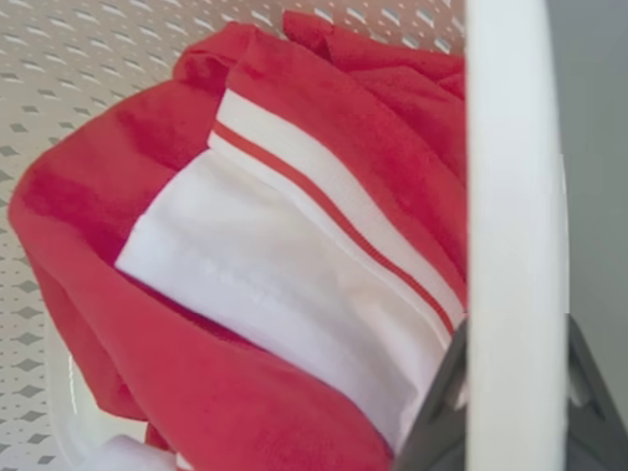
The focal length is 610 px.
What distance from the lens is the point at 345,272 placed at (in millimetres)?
175

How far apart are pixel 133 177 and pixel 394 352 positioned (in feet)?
0.33

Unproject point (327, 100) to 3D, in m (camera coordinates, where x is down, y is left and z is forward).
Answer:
(-0.040, -0.005, 0.188)

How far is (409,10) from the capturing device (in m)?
0.20

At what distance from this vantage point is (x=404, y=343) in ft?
0.54

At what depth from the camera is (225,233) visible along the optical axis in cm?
18.0

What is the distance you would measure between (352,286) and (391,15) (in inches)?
3.61

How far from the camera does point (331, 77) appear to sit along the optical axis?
19.1 cm

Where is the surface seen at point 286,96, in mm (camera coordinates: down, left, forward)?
(-40, 7, 188)

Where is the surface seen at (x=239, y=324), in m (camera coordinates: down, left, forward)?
(0.024, 0.019, 0.173)

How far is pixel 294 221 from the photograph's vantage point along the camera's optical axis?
18.1 centimetres

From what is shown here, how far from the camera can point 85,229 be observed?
0.21 meters

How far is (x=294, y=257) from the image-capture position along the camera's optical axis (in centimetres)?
17.7

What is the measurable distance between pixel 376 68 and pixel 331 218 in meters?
0.06

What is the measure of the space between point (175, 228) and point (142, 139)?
4.8 centimetres

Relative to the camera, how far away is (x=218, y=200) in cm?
18.4

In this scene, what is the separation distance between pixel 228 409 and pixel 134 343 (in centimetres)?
3.2
